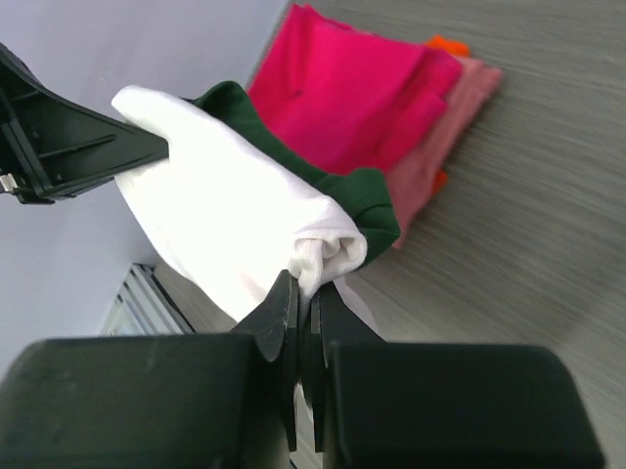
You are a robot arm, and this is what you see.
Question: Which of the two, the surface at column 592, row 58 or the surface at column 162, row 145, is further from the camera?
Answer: surface at column 592, row 58

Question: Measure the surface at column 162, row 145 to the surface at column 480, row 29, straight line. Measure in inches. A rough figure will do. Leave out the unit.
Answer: 14

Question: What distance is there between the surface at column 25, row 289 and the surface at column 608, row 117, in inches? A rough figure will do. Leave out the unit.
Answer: 32

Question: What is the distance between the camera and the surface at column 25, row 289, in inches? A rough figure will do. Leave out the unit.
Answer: 24

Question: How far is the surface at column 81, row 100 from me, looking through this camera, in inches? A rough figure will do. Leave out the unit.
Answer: 21

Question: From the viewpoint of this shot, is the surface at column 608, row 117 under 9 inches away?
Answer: No

